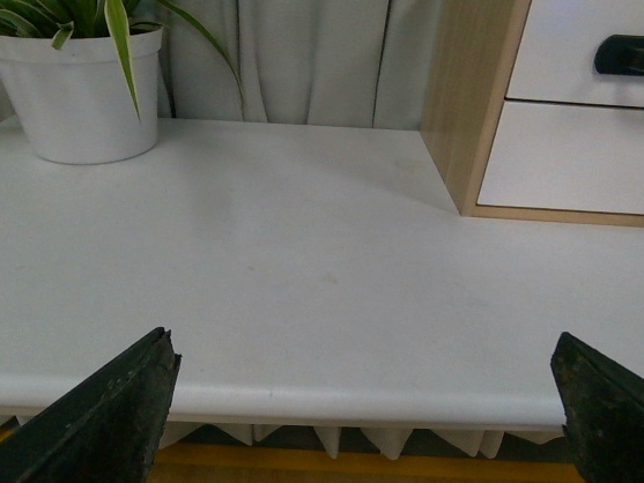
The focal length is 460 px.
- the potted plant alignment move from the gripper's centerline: Left 0.234 meters / up 0.030 meters.
